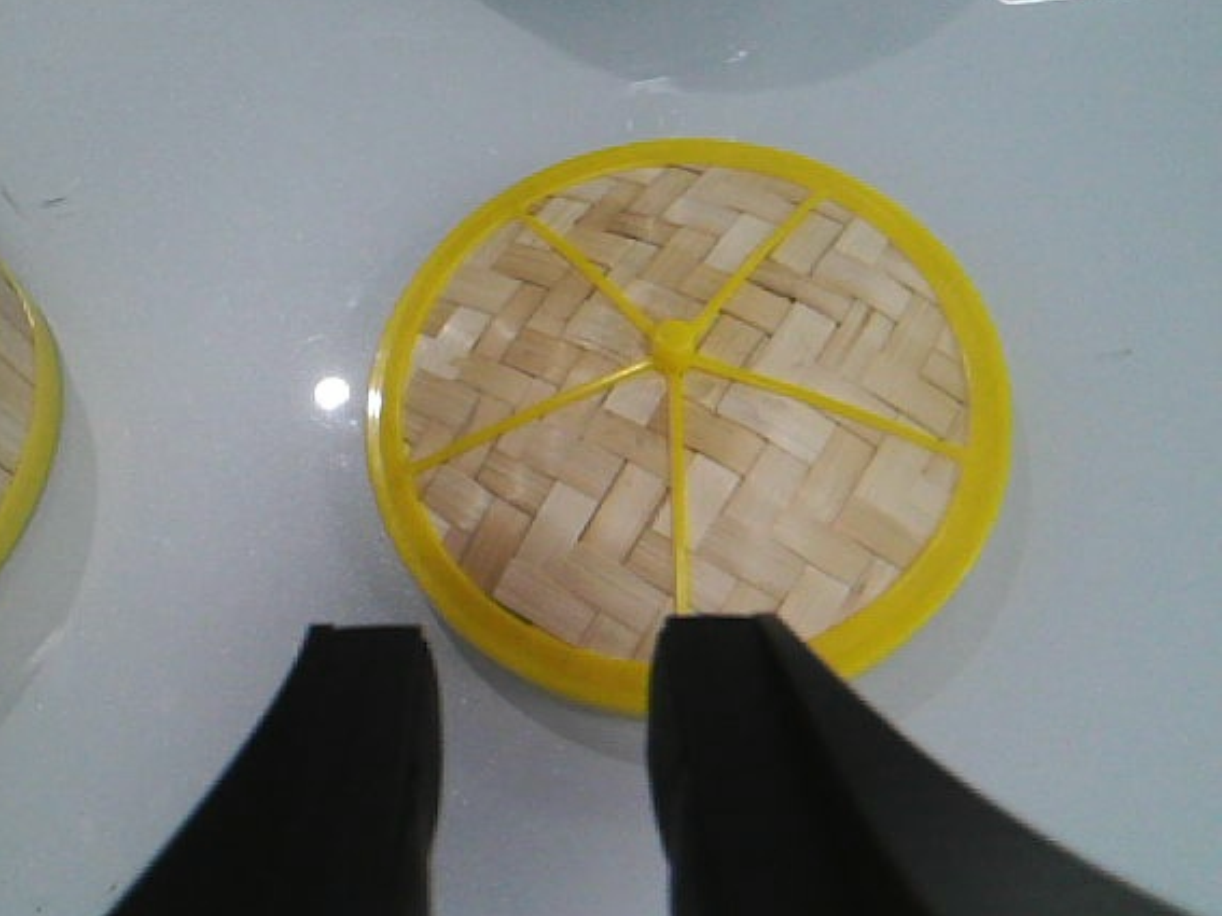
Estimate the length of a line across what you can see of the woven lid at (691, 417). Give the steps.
Real size ~ 21.6 cm
Opposite edges: (372, 475), (1000, 362)
Size in pixels = sqrt((1000 - 372)**2 + (475 - 362)**2) = 638 px
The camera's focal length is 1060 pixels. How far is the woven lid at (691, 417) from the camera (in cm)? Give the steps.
Depth = focal length * real size / size in pixels = 1060 * 21.6 / 638 = 35.9 cm
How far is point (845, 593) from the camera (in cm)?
32.7
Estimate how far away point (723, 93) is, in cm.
45.1
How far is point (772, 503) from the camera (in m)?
0.333
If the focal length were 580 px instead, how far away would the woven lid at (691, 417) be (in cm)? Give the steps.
Depth = focal length * real size / size in pixels = 580 * 21.6 / 638 = 19.6 cm
